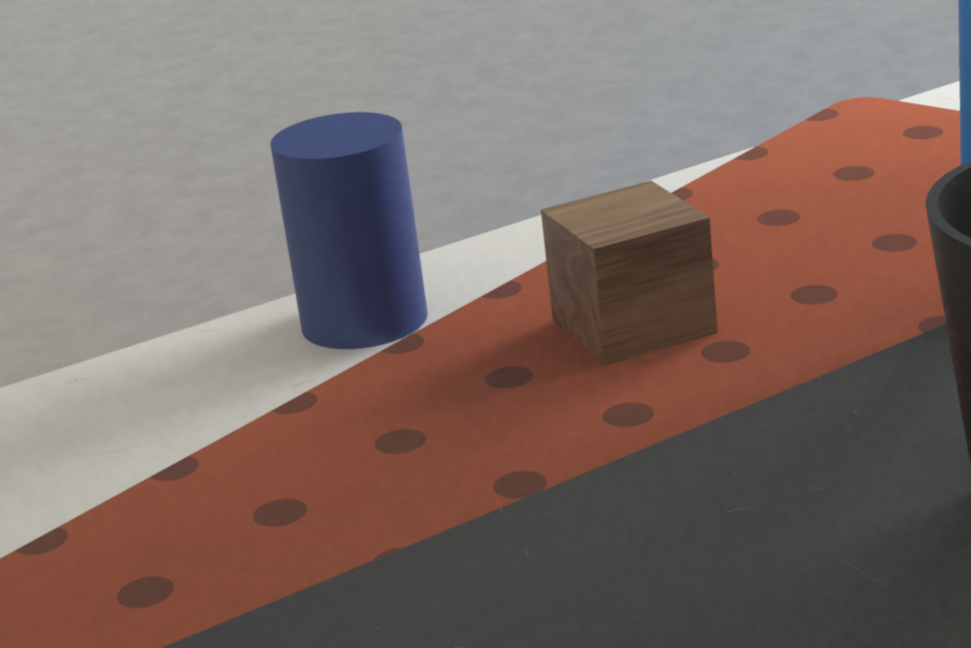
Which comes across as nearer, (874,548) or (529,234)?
(874,548)

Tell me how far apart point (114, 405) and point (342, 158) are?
11.4 centimetres

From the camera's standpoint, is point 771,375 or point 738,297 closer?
point 771,375

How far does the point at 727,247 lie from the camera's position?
73.1 cm

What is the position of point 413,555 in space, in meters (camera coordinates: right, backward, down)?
(-0.020, -0.543, 0.064)

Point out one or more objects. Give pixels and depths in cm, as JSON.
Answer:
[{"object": "cylinder", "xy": [350, 229], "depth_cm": 67.2}]

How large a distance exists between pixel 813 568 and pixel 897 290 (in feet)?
0.629

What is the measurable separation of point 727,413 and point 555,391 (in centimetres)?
5.9

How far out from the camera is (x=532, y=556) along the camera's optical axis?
536 mm

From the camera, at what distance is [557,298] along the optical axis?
0.679m

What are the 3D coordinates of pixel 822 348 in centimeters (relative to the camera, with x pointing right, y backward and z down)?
(11.1, -64.8, 0.8)

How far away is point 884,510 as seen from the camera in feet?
1.761

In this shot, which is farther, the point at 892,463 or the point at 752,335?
the point at 752,335

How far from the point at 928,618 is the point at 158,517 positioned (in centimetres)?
23.5

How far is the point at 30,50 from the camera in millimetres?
4461

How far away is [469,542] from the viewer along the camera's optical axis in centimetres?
54.6

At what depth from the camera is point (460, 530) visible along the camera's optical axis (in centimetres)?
55.2

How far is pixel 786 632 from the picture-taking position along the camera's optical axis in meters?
0.490
